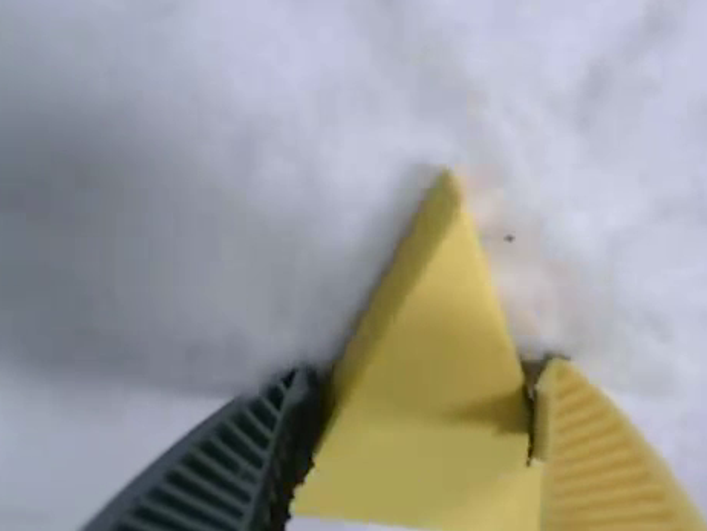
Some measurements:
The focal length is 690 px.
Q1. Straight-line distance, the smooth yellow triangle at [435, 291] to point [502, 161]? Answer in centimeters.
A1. 2.0

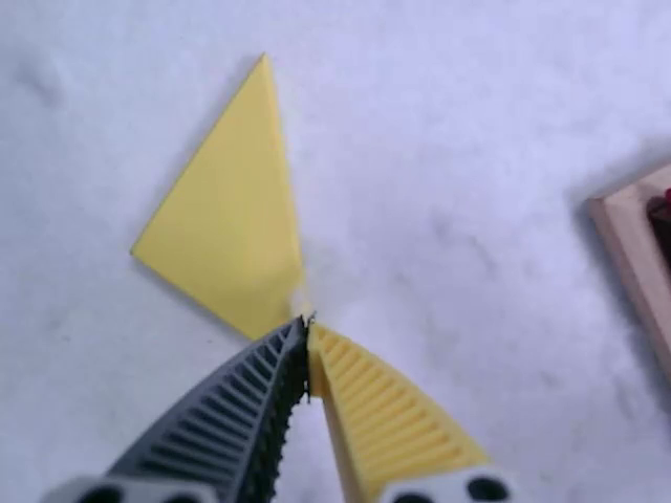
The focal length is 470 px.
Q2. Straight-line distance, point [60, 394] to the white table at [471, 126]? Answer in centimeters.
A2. 15.2

